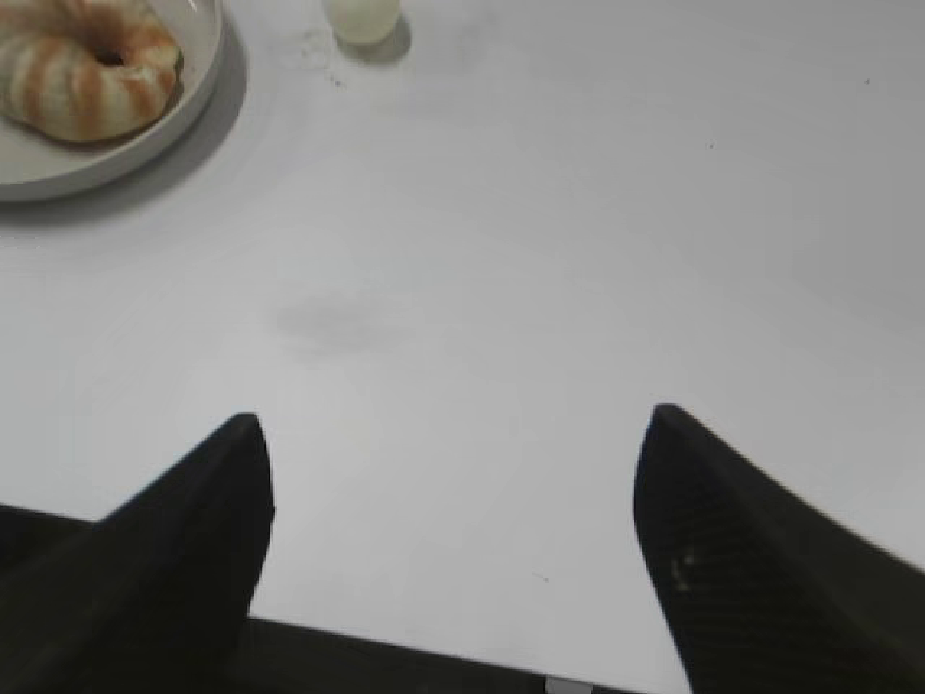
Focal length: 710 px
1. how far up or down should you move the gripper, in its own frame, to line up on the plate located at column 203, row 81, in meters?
You'd move 0.031 meters up.
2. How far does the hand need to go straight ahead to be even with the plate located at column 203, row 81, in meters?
0.315 meters ahead.
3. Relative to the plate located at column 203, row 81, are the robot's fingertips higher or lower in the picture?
In the picture, the robot's fingertips appear lower than the plate located at column 203, row 81.
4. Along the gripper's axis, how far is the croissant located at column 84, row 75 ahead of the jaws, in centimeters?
That'd be 29.4 centimeters.
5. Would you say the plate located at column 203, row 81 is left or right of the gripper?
I'm going with left.
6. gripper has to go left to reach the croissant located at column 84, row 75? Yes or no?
yes
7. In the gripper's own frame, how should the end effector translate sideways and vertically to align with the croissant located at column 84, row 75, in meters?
Shift 0.187 meters left and 0.036 meters up.
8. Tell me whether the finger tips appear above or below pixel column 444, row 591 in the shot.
In the shot, the finger tips are above pixel column 444, row 591.
